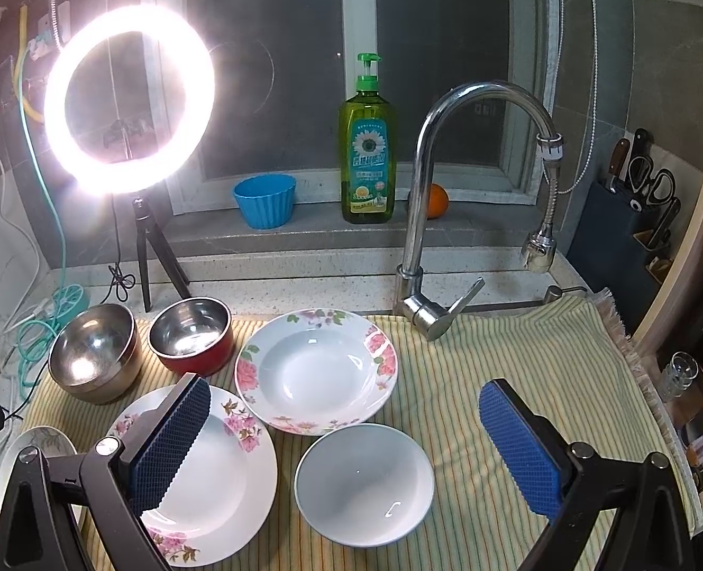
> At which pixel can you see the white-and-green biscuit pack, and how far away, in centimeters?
I can't spot any white-and-green biscuit pack.
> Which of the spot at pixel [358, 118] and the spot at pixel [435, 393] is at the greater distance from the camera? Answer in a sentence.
Out of the spot at pixel [358, 118] and the spot at pixel [435, 393], the one further from the camera is the spot at pixel [358, 118].
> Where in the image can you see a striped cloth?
[500, 353]
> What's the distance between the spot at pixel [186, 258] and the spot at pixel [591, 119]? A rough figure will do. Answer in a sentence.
A string stretched from the spot at pixel [186, 258] to the spot at pixel [591, 119] would measure 79 cm.
